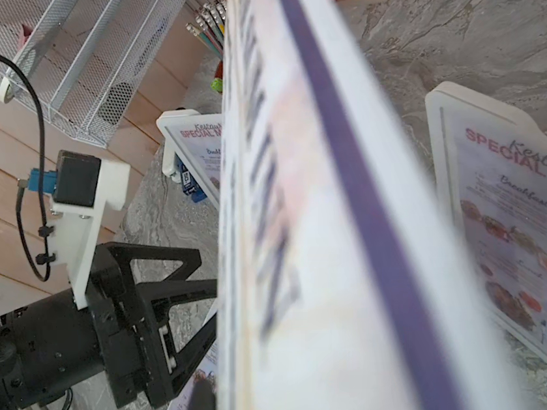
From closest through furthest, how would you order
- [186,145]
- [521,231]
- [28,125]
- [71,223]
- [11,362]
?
[11,362]
[71,223]
[521,231]
[186,145]
[28,125]

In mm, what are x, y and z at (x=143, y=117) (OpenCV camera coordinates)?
(-253, -158, 803)

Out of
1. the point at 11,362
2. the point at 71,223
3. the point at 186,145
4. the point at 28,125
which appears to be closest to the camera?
the point at 11,362

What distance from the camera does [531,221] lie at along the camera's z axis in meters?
0.281

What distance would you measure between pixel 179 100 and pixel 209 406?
82.3 cm

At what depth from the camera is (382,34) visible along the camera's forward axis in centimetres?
61.0

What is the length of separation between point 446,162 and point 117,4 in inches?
22.98

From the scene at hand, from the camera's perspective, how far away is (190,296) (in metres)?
0.279

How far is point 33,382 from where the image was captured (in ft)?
0.844

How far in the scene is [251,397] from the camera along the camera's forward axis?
0.074m

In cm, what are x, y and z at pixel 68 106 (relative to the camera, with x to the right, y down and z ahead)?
(-32.8, -14.6, 64.8)

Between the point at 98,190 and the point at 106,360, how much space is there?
0.095 meters

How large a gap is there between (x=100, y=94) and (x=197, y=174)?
30.5 centimetres

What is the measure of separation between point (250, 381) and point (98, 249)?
0.257 meters

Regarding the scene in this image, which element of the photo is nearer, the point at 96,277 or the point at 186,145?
the point at 96,277

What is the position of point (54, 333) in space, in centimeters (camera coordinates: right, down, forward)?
(-13.5, 7.2, 26.2)

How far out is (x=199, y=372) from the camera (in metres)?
0.513

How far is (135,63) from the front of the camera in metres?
0.683

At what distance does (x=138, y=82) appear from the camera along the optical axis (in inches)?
27.20

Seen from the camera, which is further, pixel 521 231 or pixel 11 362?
pixel 521 231

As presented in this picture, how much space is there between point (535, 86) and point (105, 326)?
17.88 inches

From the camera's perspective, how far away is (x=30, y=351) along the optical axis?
25.5 centimetres

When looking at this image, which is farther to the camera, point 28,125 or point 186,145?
point 28,125
